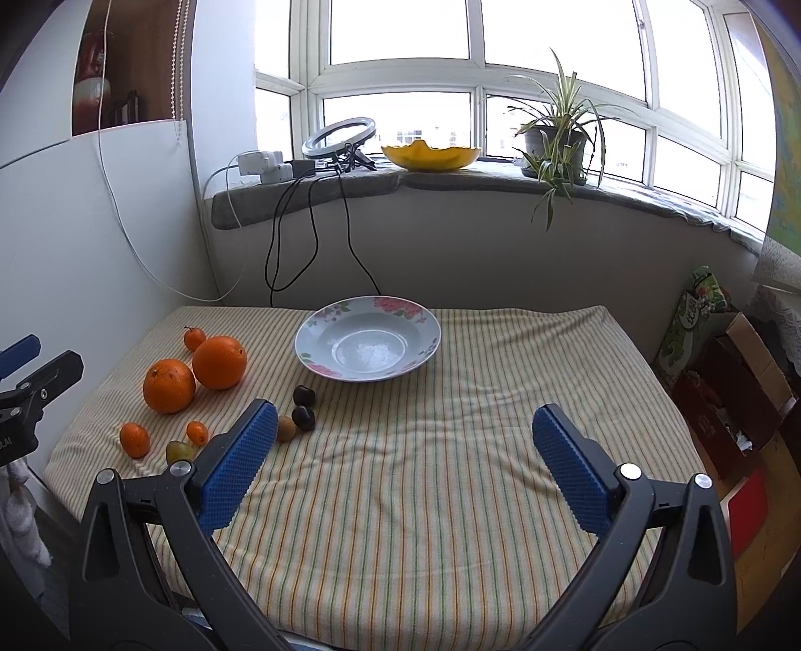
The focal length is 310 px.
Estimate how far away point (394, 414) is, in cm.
30.4
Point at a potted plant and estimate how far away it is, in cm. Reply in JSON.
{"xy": [557, 136], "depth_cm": 40.2}
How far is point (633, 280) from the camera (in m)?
0.561
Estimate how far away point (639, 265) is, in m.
0.541
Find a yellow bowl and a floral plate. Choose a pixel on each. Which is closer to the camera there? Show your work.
Yellow bowl: pixel (415, 156), depth ≈ 49.4 cm
Floral plate: pixel (365, 337), depth ≈ 41.3 cm
Depths: 41.3 < 49.4
Answer: floral plate
